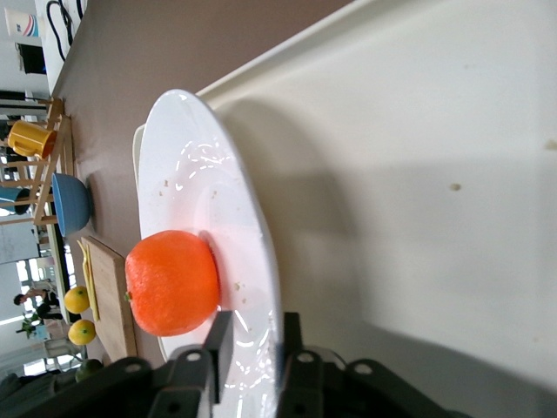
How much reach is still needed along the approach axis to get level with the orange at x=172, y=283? 4.5cm.
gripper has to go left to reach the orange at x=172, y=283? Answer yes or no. Yes.
